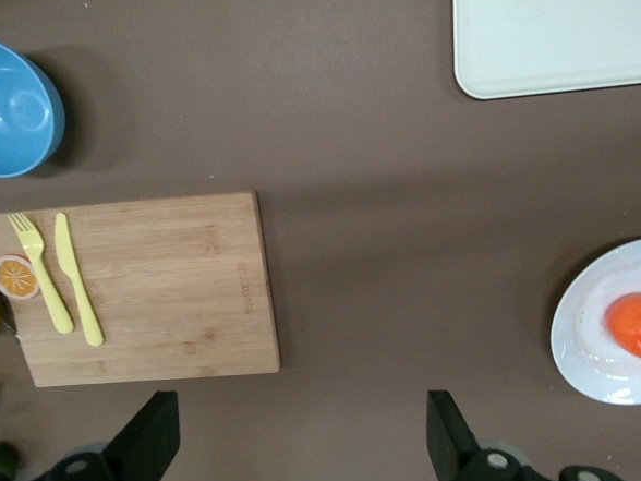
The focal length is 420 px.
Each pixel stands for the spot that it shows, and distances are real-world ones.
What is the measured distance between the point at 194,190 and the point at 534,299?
43.7 cm

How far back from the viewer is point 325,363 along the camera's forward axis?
1.830 feet

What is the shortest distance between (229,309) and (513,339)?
366mm

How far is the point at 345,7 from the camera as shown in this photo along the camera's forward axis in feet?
1.43

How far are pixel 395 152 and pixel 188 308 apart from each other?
0.32 m

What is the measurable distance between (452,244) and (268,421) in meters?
0.35

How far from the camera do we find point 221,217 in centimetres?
49.6

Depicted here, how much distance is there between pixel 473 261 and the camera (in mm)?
509

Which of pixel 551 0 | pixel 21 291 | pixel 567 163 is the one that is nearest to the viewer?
pixel 551 0

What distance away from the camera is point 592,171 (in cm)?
47.2

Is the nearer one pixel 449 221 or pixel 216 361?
pixel 449 221

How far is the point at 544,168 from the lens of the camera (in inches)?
18.66

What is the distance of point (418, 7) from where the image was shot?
432mm

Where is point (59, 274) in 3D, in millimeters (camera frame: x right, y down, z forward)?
(-319, 41, 520)

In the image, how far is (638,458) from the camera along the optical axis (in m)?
0.58

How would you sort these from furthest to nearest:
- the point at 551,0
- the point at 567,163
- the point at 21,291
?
the point at 21,291 → the point at 567,163 → the point at 551,0

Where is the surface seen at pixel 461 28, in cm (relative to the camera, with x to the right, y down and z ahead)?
(14.7, -22.1, 43.4)

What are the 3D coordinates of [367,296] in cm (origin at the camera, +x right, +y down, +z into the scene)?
(5.9, 6.9, 52.7)

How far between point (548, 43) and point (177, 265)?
0.48 meters

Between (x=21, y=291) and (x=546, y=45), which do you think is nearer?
(x=546, y=45)

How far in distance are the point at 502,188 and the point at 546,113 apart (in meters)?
0.09

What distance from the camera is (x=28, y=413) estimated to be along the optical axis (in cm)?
60.0

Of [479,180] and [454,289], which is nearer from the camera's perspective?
[479,180]
